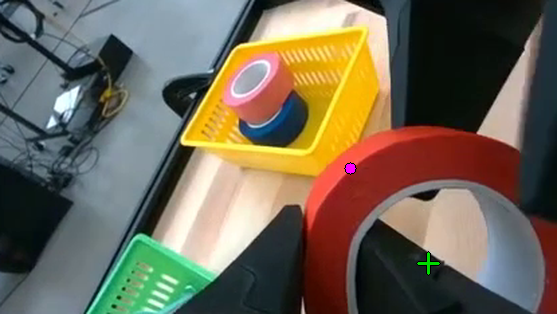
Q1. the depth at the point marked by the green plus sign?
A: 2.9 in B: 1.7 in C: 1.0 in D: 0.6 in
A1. A

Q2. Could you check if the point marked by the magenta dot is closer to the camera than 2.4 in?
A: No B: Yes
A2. A

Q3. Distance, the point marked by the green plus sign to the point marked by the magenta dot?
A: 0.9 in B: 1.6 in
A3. A

